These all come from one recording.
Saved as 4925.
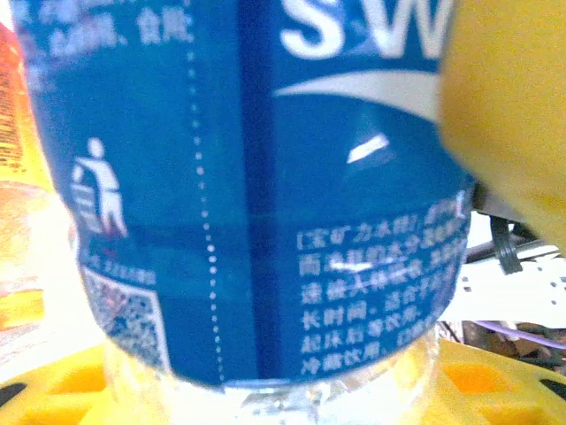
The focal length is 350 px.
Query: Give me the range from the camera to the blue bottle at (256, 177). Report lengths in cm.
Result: About 5.8 cm
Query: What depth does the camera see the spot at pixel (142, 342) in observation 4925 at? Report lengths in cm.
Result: About 6.8 cm
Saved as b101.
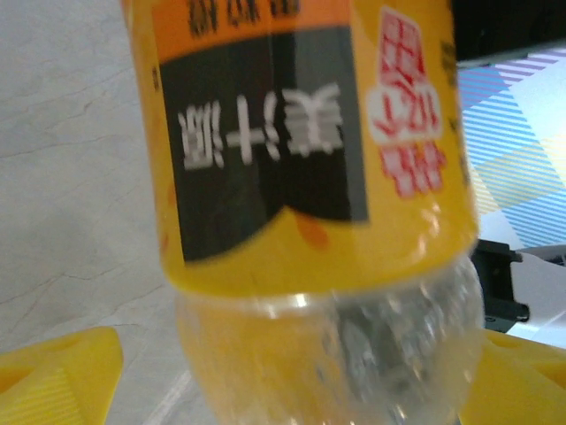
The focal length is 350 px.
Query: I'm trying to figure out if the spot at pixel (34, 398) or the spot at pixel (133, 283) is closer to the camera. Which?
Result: The spot at pixel (34, 398)
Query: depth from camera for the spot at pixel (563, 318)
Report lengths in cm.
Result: About 23.2 cm
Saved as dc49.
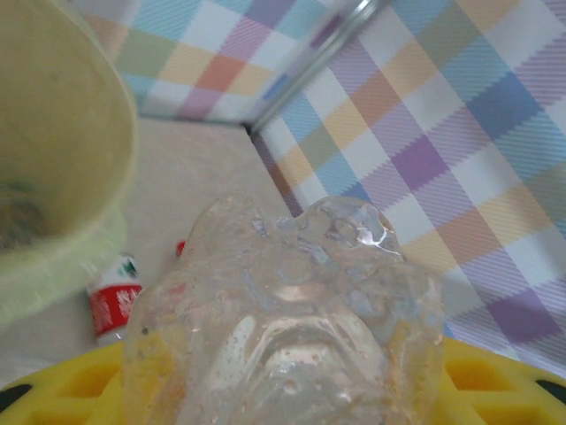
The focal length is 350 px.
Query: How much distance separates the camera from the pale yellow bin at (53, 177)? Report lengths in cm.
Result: About 31.3 cm
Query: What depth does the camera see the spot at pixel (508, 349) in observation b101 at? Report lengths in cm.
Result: About 7.5 cm
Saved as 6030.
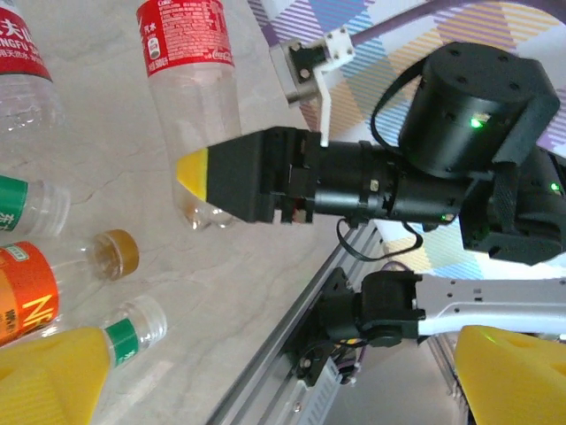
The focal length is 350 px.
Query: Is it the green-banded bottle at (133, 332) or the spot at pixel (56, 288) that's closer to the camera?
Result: The spot at pixel (56, 288)
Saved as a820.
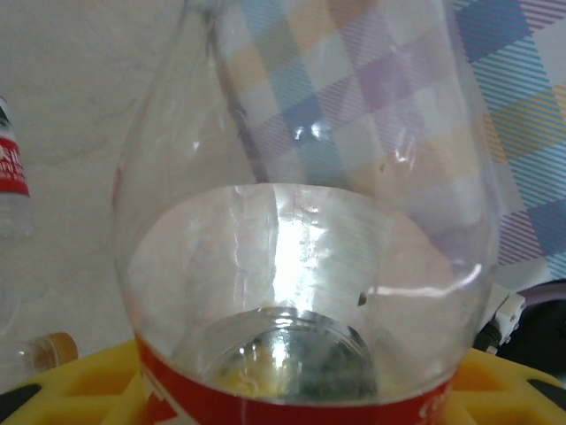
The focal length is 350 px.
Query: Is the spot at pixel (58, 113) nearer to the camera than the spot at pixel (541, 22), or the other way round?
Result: The spot at pixel (58, 113)
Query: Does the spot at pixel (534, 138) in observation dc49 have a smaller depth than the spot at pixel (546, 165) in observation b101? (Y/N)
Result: N
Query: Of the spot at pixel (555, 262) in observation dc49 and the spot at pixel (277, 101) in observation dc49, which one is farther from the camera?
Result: The spot at pixel (277, 101) in observation dc49
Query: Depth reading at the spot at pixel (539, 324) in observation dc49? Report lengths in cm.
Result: About 63.0 cm
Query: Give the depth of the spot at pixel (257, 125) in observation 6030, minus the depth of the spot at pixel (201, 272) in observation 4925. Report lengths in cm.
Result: 47.6 cm
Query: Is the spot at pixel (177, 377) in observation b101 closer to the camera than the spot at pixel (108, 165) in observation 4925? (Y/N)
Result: N
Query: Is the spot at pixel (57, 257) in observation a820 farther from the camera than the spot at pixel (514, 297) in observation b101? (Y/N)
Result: Y
